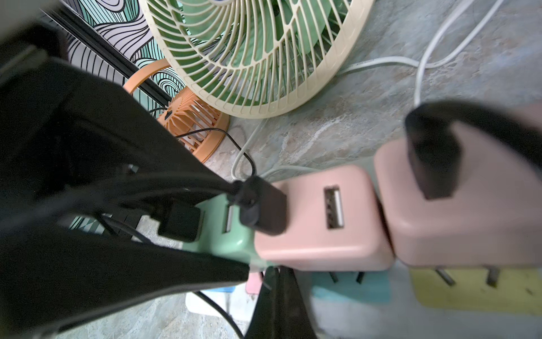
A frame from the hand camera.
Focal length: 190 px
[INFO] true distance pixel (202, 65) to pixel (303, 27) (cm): 11.7
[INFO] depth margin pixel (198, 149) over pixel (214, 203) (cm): 19.3
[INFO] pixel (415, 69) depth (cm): 16.7
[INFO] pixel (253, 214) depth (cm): 6.6
